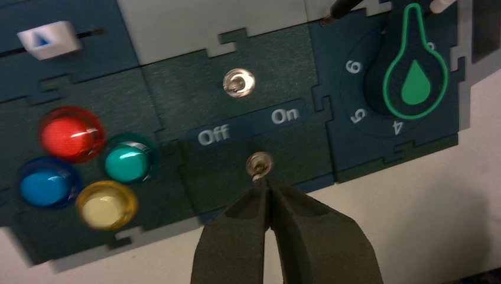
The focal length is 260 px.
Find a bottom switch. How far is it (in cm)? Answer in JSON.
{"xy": [258, 165], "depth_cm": 16.5}
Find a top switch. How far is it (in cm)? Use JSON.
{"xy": [238, 83], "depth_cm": 14.9}
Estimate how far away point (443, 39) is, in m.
0.160
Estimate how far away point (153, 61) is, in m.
0.139
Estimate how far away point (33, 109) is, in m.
0.136
